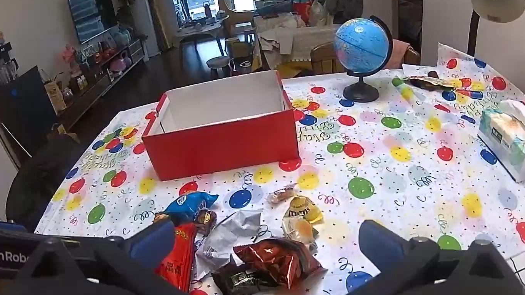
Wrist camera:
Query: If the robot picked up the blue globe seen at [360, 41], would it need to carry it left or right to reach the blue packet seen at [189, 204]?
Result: left
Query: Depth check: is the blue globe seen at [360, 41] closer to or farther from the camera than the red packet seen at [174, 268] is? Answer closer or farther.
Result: farther
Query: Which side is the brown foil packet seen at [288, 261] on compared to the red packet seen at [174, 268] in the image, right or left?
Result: right
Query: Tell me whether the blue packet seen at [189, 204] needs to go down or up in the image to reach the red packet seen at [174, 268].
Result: down
